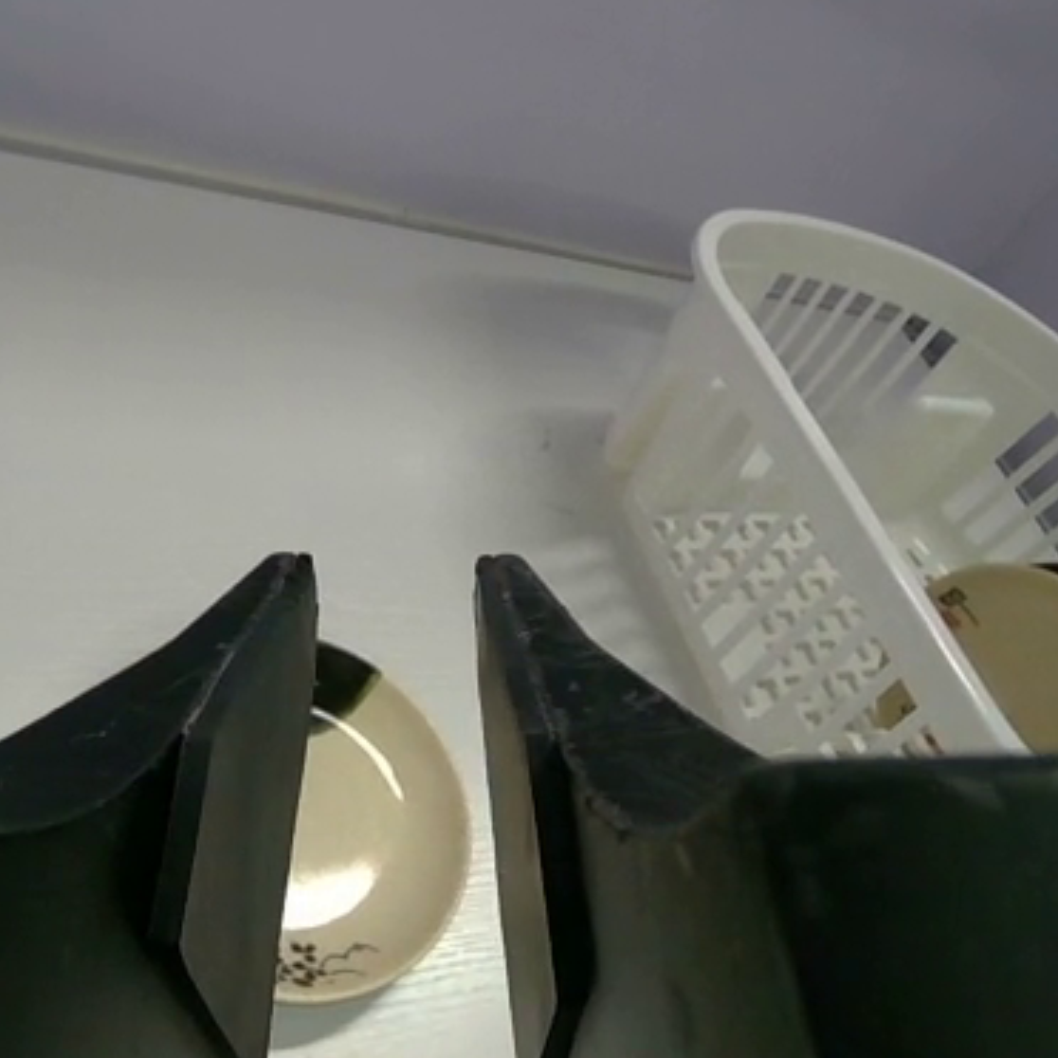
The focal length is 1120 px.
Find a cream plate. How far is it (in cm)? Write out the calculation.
Position in the image: (379, 863)
Edge pixels: (362, 993), (402, 694)
Span in pixels = √((402 − 362)² + (993 − 694)²) = 302 px
Actual span ≈ 12.0 cm
Distance from the camera = focal length × actual span / span in pixels = 1120 × 12.0 / 302 = 44.5 cm
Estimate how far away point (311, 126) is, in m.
0.718
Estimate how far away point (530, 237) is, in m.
0.825
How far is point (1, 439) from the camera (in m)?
0.506
